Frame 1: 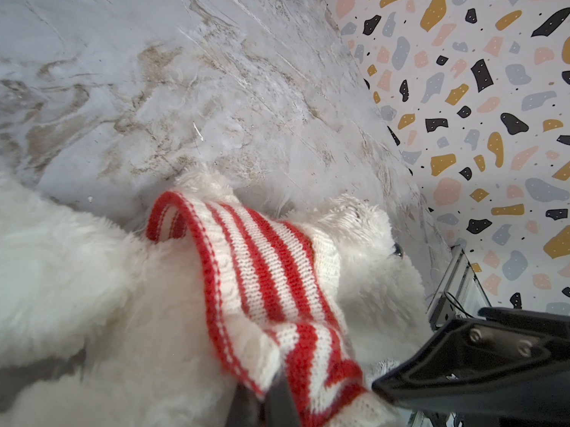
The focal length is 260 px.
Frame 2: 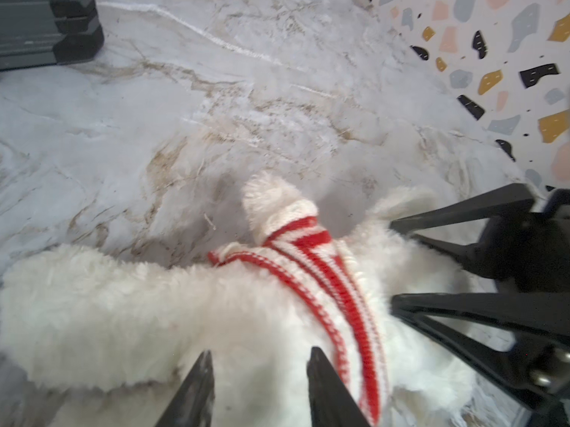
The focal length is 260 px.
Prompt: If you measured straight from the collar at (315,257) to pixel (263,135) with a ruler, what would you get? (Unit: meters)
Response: ~0.197 metres

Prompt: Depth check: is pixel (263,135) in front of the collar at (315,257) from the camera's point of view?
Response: nope

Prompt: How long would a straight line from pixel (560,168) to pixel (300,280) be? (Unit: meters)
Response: ~0.596 metres

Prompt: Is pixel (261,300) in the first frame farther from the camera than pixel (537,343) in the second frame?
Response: nope

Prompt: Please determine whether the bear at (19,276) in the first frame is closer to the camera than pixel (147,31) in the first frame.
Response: yep

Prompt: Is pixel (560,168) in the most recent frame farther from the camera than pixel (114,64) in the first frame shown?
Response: yep

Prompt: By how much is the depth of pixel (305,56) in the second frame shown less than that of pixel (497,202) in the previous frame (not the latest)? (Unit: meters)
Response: 0.203 metres

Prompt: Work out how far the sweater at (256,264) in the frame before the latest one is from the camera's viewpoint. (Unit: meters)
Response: ~0.109 metres

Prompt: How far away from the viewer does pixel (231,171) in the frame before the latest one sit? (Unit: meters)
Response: ~0.244 metres

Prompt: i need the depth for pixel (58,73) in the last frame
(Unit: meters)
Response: ~0.242 metres

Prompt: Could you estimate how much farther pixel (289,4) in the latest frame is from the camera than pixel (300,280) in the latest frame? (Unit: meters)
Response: ~0.304 metres

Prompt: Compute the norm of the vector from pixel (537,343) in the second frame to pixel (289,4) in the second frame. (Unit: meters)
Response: ~0.493 metres

